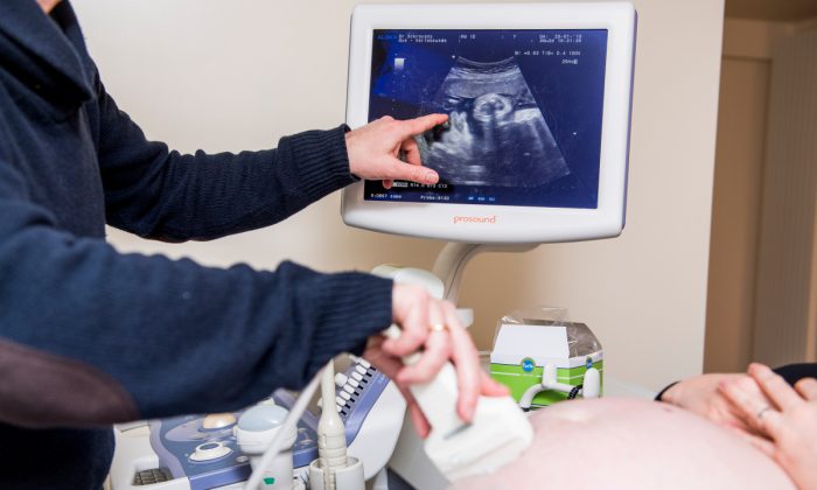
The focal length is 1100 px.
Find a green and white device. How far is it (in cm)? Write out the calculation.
Position in the image: (546, 362)
Endpoints: (490, 355), (602, 368)
Size in the image = √((602 − 490)² + (368 − 355)²) = 113 px
Physical size ≈ 14.4 cm
Depth = focal length × physical size ÷ size in the image = 1100 × 14.4 ÷ 113 = 140.2 cm
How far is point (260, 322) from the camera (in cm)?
90.6
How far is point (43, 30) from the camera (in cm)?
102.6
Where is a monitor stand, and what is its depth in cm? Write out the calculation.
Position in the image: (461, 259)
Endpoints: (437, 275), (538, 244)
Size in the image = √((538 − 437)² + (275 − 244)²) = 106 px
Physical size ≈ 14.5 cm
Depth = focal length × physical size ÷ size in the image = 1100 × 14.5 ÷ 106 = 150.5 cm
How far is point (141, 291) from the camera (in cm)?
89.2
